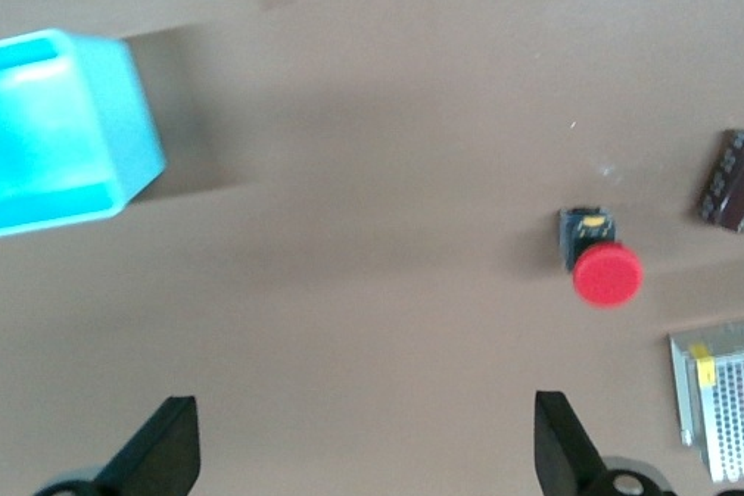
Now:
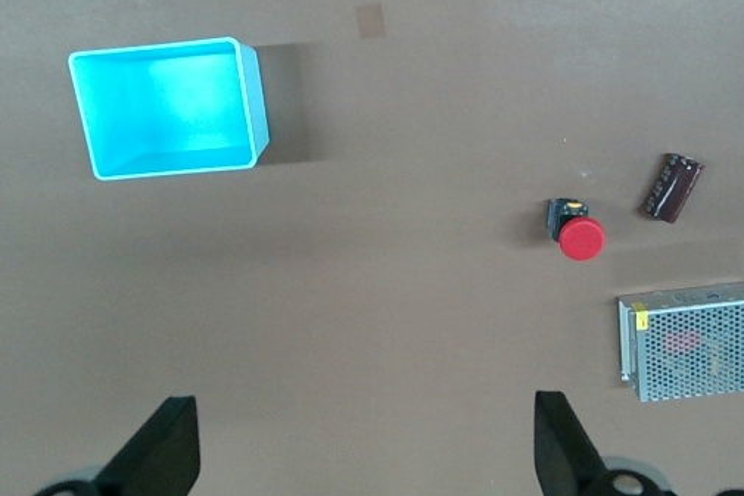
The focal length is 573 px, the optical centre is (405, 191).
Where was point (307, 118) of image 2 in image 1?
[207, 130]
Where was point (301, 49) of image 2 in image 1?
[182, 34]
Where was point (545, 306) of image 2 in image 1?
[567, 354]
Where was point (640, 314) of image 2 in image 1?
[702, 364]
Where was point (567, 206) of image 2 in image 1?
[584, 224]
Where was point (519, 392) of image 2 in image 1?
hidden
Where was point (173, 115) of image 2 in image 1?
[31, 144]
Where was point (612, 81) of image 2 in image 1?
[636, 32]
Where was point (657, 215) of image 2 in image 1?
[719, 222]
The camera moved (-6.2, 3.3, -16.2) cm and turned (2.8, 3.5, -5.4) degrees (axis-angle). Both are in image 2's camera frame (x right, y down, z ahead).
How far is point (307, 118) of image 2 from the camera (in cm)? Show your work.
Same point in image 1: (207, 130)
Lens distortion: small
Corrected for the turn = (207, 130) rotated by (-2.8, -3.5, 5.4) degrees = (174, 137)
Parallax in x = 174 - 307 = -133 px
Pixels from centre = 174 - 405 = -231 px
Depth = (focal length · move right - pixels from centre · move ahead) / parallax = (573 · (-6.2) - (-231) · (-16.2)) / (-133) = (-3552.6 - 3742.2) / (-133) = -7294.8 / (-133) = 54.8 cm
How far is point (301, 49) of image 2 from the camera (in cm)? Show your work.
Same point in image 1: (182, 34)
Lens distortion: small
Corrected for the turn = (182, 34) rotated by (-2.8, -3.5, 5.4) degrees = (159, 38)
Parallax in x = 159 - 301 = -142 px
Pixels from centre = 159 - 405 = -246 px
Depth = (focal length · move right - pixels from centre · move ahead) / parallax = (573 · (-6.2) - (-246) · (-16.2)) / (-142) = (-3552.6 - 3985.2) / (-142) = -7537.8 / (-142) = 53.1 cm
